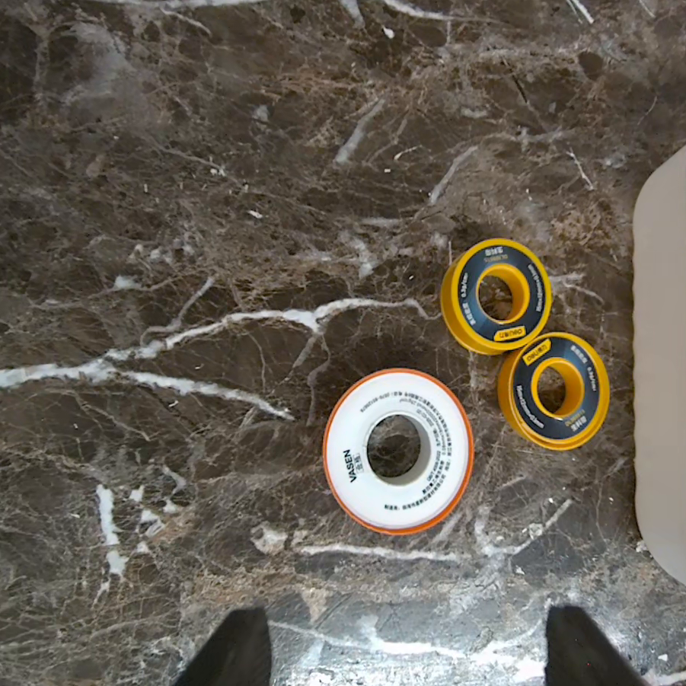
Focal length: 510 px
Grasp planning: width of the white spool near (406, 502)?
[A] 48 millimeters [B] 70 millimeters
B
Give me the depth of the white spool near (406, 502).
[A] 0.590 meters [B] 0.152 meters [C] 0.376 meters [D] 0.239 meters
D
